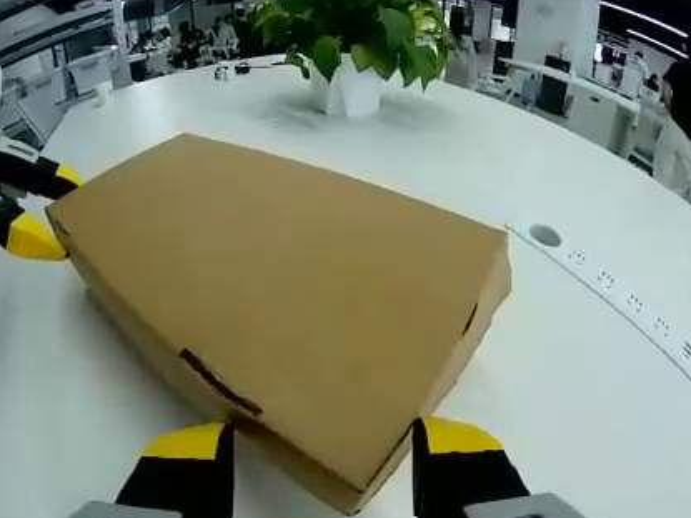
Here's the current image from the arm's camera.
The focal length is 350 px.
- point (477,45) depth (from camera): 462 cm
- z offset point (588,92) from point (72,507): 195 cm
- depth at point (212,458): 8 cm
